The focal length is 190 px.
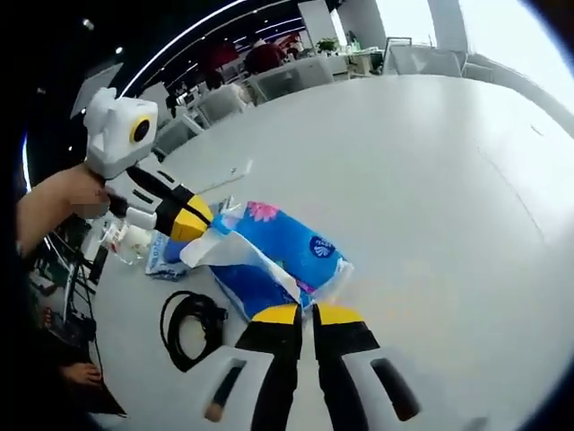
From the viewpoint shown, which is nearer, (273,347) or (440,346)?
(273,347)

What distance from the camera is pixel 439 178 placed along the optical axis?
0.723 ft

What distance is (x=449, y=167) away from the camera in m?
0.224

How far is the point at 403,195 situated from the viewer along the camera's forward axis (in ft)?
0.741

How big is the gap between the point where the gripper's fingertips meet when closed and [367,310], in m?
0.070

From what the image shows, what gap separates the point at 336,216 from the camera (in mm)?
241

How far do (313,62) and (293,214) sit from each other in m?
0.848

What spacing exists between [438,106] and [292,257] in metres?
0.542

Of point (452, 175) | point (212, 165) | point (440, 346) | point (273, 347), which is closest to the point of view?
point (273, 347)

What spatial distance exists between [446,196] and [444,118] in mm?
271

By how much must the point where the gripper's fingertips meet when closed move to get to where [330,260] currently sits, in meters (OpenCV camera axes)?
(0.013, -0.022, 0.023)

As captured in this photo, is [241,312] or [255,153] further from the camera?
[255,153]

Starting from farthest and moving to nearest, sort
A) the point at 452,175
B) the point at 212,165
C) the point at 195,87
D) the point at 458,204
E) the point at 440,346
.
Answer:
the point at 195,87, the point at 212,165, the point at 452,175, the point at 458,204, the point at 440,346

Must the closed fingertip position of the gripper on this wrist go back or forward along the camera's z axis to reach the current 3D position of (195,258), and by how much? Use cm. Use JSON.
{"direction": "forward", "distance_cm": 2.4}

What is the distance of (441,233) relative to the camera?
0.577 feet

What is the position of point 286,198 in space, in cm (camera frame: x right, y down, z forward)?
(-2.2, -3.1, 29.2)

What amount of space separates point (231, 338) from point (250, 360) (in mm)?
162

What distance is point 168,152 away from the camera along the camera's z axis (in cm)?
93.6

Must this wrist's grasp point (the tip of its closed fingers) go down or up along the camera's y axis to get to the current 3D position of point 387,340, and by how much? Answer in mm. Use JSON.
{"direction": "down", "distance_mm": 56}

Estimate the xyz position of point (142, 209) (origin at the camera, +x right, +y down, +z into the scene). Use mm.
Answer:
(-146, -9, 129)

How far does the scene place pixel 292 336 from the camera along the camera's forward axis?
0.245 ft

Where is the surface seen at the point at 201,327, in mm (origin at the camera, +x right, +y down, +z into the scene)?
(-132, 143, 196)

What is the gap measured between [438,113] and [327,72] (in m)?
0.630

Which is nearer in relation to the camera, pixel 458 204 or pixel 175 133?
pixel 458 204

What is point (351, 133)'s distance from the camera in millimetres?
355

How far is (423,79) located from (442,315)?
2.895 ft

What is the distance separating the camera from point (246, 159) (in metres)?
0.428
